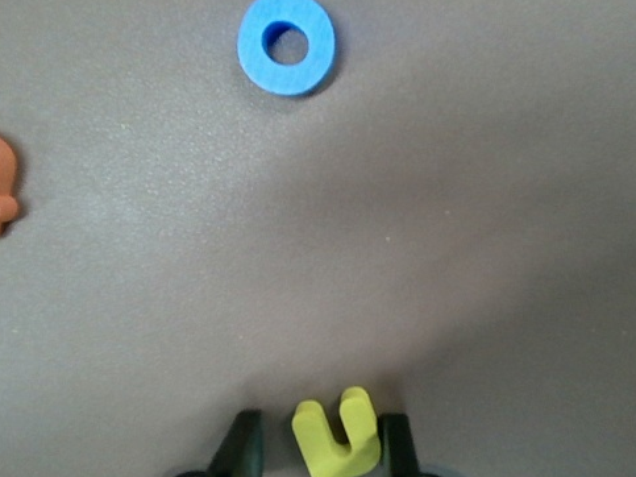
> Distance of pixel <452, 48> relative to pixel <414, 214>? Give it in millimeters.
~45 mm
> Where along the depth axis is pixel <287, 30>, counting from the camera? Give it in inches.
I'd say 5.4 in.
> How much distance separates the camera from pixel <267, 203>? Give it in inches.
The camera is 5.7 in from pixel <267, 203>.
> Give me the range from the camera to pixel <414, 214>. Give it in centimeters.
Close to 14.1 cm.
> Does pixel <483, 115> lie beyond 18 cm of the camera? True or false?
false
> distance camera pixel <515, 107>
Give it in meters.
I'd estimate 0.135 m.
